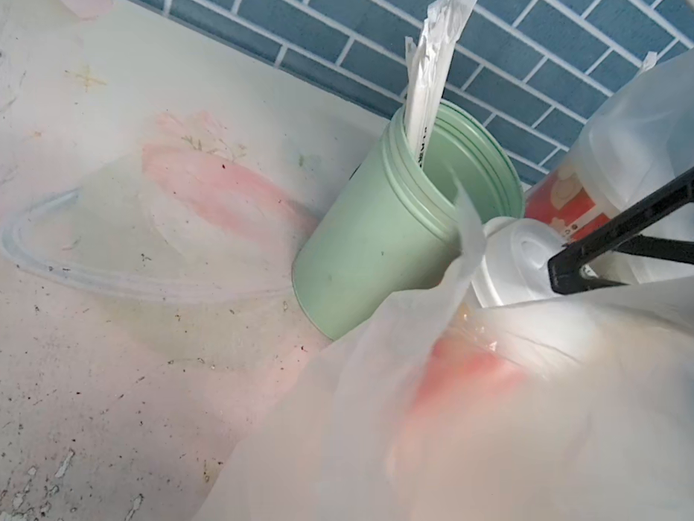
(1) how much farther is pixel x=224, y=175 compared to pixel x=390, y=248
No need to be exact. Say it as you would aloud.
Solution: eleven centimetres
(2) Does pixel x=250, y=287 fall at a range of less than 60 centimetres from the camera?
Solution: yes
(3) What's the 3D distance pixel x=335, y=97 to pixel x=224, y=175? No need to be exact. Say it as you would aloud.
Solution: twenty centimetres
(4) Pixel x=316, y=358 is how far from the camera? No need to be exact. Say it as you would aloud.
Solution: thirty-eight centimetres
(5) Which is further off, pixel x=335, y=97 or pixel x=78, y=81?
Solution: pixel x=335, y=97
(6) How far back from the lens is pixel x=200, y=351? No need to be exact. Say it as you would aloud.
Solution: thirty-five centimetres
(7) Kindly provide the distance between pixel x=316, y=358 and pixel x=78, y=81. No need to be exact. Say it as you would aloud.
Solution: twenty-eight centimetres
